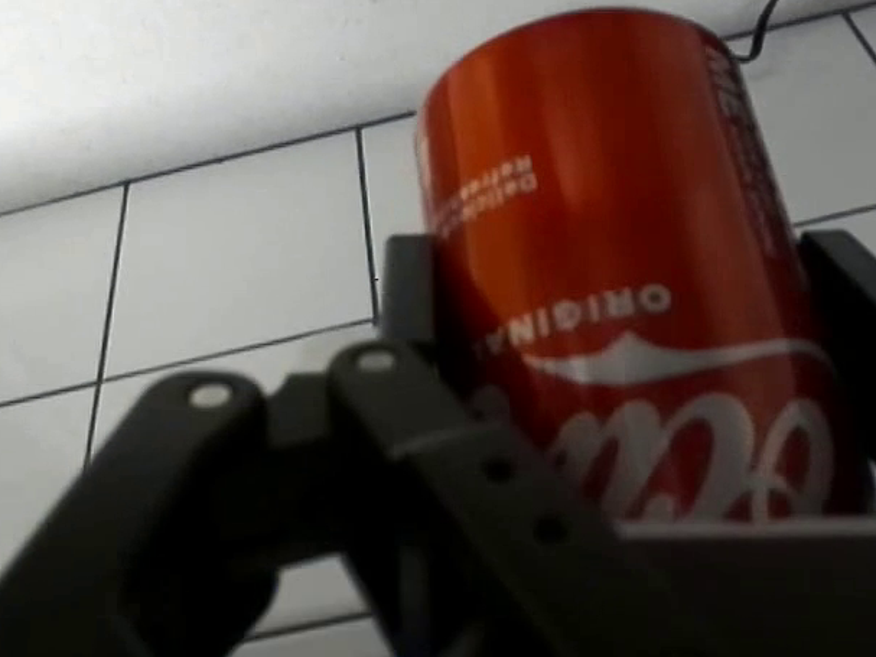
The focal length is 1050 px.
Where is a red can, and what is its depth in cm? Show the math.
Position in the image: (619, 264)
Edges: (465, 342), (790, 236)
Span in pixels = sqrt((790 - 465)^2 + (342 - 236)^2) = 342 px
Physical span: about 4.8 cm
Distance = focal length * physical span / span in pixels = 1050 * 4.8 / 342 = 14.7 cm
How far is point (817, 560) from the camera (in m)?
0.092
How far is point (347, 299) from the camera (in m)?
0.753
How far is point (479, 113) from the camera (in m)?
0.161
